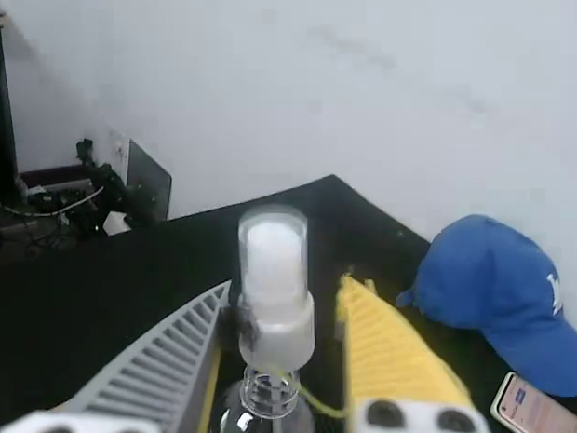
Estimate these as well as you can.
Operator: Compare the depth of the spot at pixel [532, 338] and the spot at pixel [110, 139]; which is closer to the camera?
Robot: the spot at pixel [532, 338]
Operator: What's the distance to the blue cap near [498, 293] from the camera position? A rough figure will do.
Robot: 58 cm
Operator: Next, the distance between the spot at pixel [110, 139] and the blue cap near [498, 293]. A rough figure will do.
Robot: 130 cm
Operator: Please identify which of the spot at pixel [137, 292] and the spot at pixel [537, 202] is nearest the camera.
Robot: the spot at pixel [137, 292]
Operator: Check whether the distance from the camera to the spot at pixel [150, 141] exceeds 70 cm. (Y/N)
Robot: Y
